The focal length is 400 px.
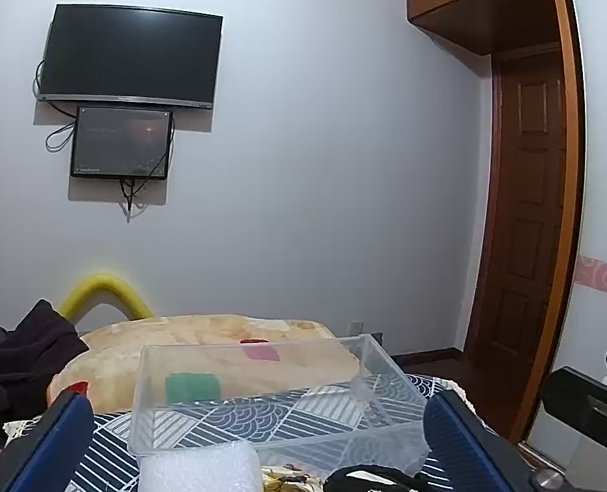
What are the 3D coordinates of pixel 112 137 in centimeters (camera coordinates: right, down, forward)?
(-72.4, -43.5, 138.0)

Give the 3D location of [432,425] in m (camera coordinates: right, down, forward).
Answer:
(0.039, 0.051, 0.103)

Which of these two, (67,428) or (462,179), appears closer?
(67,428)

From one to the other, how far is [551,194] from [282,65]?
60.87 inches

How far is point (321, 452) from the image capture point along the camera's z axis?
0.27 m

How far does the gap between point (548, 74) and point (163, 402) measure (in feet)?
8.03

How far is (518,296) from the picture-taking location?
6.741 feet

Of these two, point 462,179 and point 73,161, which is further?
point 462,179

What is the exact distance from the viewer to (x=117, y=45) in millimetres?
1328

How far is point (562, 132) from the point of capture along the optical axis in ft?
5.87

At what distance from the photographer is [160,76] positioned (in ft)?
4.68

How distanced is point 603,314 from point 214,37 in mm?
1825

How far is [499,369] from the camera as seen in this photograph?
2.12m

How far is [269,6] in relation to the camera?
1637 millimetres

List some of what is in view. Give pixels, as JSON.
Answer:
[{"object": "clear plastic bin", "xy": [279, 400]}]

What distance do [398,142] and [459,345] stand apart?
1.36m

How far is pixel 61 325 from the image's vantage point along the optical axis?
816mm

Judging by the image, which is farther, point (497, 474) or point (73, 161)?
point (73, 161)
